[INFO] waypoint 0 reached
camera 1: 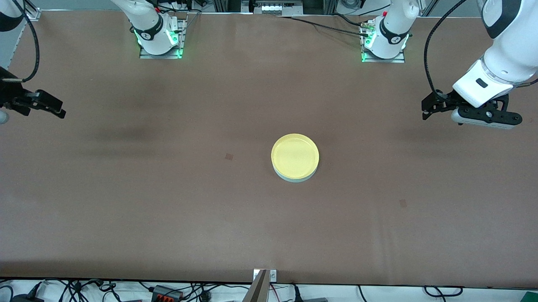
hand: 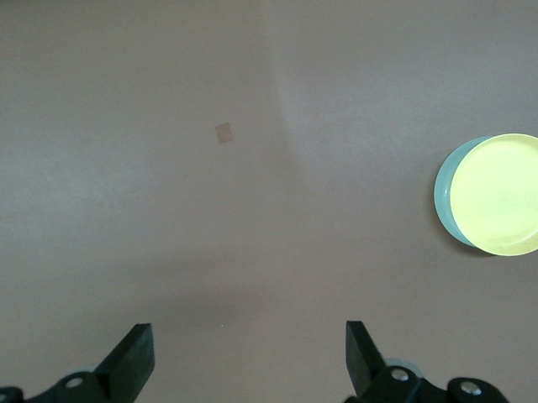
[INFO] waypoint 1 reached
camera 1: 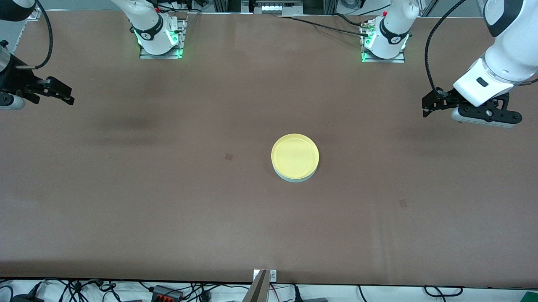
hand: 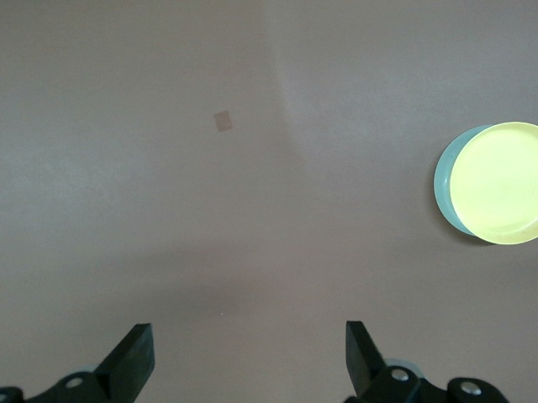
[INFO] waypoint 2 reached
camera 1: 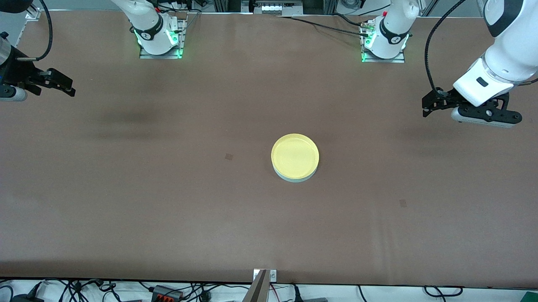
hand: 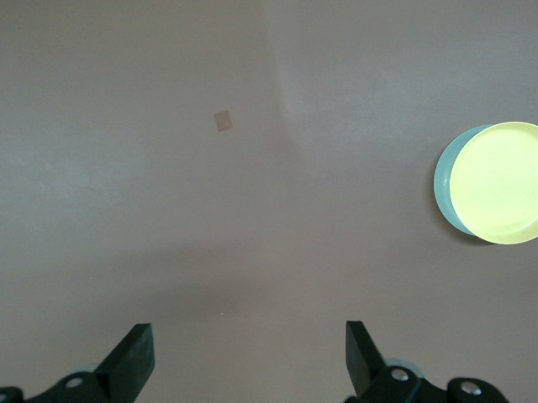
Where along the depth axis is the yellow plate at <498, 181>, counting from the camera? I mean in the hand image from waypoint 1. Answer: About 51.3 cm
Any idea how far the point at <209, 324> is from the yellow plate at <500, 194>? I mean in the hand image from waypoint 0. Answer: About 51.8 cm
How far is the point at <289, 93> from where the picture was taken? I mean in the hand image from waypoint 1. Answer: About 51.4 cm
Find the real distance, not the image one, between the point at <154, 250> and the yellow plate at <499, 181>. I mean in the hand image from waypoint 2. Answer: About 57.0 cm
